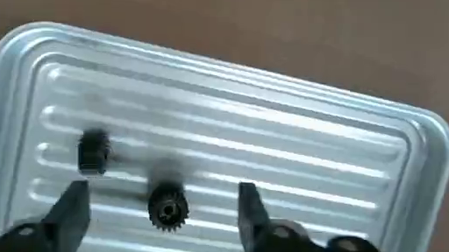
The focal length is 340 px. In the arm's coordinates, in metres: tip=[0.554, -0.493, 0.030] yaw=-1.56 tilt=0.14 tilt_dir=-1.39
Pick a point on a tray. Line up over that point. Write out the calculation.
Tray: pixel (314, 132)
Spot straight below the gripper: (161, 170)
Error right in the image ~ 0.088 m
Error up in the image ~ 0.018 m
Image right, in the arm's axes = (cos(yaw), sin(yaw)) = (cos(-1.56), sin(-1.56)) = (0.011, -1.000)
Image up, in the arm's axes = (-sin(yaw), cos(yaw)) = (1.000, 0.011)
Move = error right * image right + error up * image up = 0.088 * (0.011, -1.000) + 0.018 * (1.000, 0.011) = (0.019, -0.088) m
New position = tip + move = (0.554, -0.493) + (0.019, -0.088) = (0.573, -0.581) m
Length of the move = sqrt(0.019**2 + (-0.088)**2) = 0.090 m
Lined up to begin with (within 0.02 m)? 0.090 >= 0.02, so no
